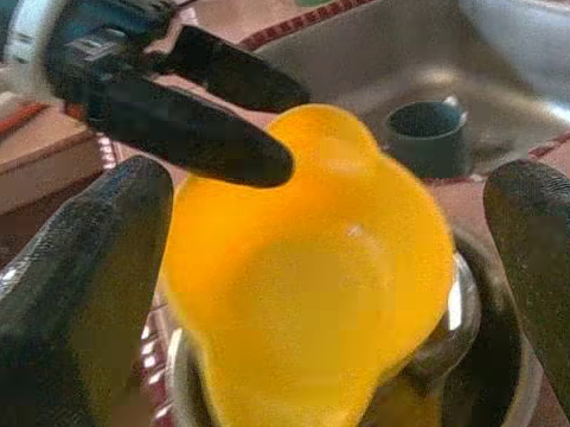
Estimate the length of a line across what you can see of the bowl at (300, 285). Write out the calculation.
Physical size ≈ 10.4 cm
Edges: (197, 355), (433, 198)
Apparent size = √((433 - 197)² + (355 - 198)²) = 283 px
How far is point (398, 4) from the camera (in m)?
0.66
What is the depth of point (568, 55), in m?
0.51
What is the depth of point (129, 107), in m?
0.16
